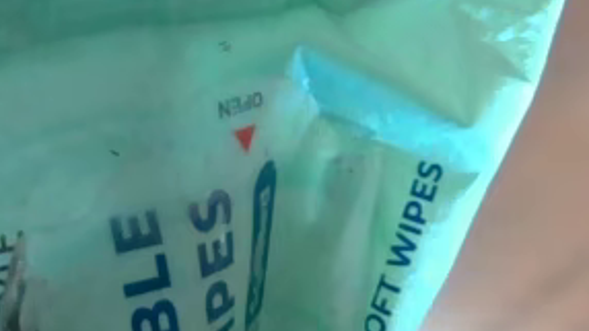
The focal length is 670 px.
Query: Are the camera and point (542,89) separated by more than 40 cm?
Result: Nope.
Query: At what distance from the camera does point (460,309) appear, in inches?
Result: 7.4 in.
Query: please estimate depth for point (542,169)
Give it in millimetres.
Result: 181 mm.
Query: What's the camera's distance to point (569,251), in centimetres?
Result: 19.8 cm.
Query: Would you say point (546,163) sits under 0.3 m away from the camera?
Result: Yep.
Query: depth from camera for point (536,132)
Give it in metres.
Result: 0.175 m.
